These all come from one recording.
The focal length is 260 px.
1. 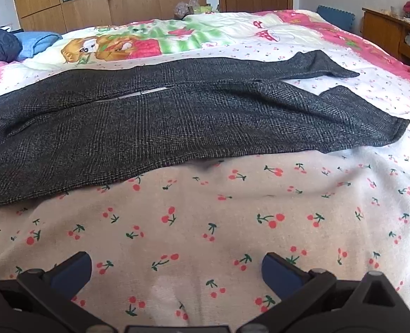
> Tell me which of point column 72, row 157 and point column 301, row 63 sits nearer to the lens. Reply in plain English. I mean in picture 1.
The nearer to the camera, of point column 72, row 157 and point column 301, row 63, is point column 72, row 157.
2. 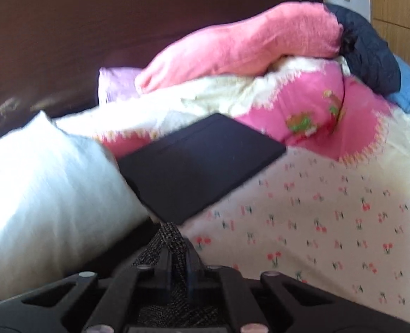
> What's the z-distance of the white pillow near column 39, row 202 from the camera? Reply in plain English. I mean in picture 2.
The white pillow near column 39, row 202 has a depth from the camera of 19.4 centimetres.
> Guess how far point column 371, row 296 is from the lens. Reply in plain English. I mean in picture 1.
Point column 371, row 296 sits 6.7 centimetres from the camera.
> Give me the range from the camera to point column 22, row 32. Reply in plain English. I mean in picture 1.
Point column 22, row 32 is at a depth of 76.4 centimetres.
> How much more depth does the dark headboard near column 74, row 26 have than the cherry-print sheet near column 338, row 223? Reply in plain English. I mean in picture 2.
The dark headboard near column 74, row 26 sits deeper in the scene than the cherry-print sheet near column 338, row 223, by 22.5 centimetres.
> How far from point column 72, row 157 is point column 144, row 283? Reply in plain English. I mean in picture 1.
The distance separating point column 144, row 283 and point column 72, row 157 is roughly 17.7 centimetres.
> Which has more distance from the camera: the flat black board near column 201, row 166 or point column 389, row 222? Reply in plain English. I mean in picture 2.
Of point column 389, row 222 and the flat black board near column 201, row 166, the more distant from the viewpoint is the flat black board near column 201, row 166.
